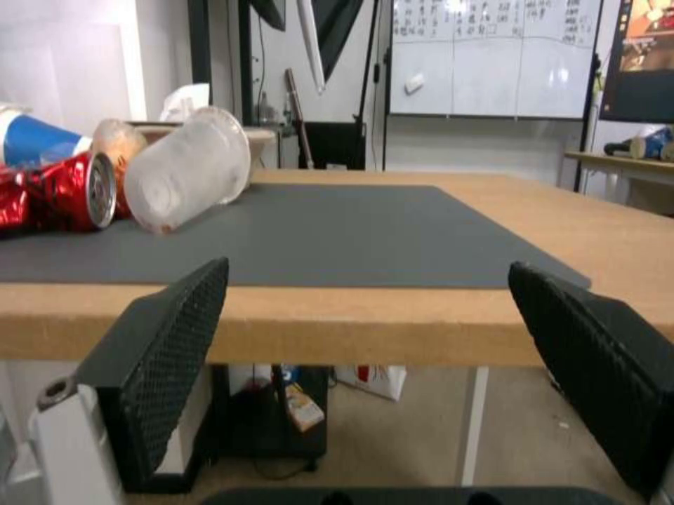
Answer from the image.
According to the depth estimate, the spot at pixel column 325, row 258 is 1 ft from the camera.
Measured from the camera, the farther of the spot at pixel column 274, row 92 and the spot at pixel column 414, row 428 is the spot at pixel column 274, row 92.
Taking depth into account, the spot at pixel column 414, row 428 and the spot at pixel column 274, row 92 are 7 ft apart.
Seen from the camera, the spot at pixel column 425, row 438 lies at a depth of 4 ft.
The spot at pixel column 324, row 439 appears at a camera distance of 4 ft.
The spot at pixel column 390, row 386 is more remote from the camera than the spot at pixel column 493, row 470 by 1 ft.
